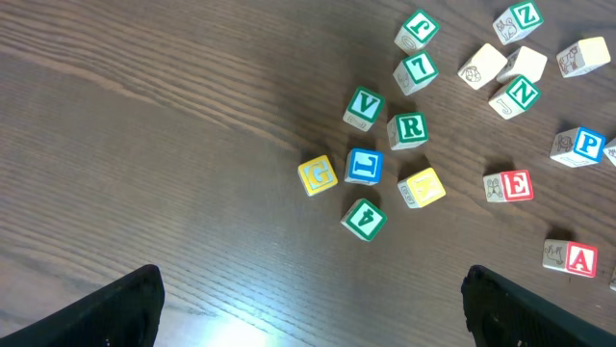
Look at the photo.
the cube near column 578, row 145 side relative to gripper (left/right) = Right.
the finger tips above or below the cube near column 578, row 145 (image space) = Below.
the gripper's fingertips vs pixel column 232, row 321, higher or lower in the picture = Higher.
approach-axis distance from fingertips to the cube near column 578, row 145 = 228 millimetres.
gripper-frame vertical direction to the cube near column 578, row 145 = Down.
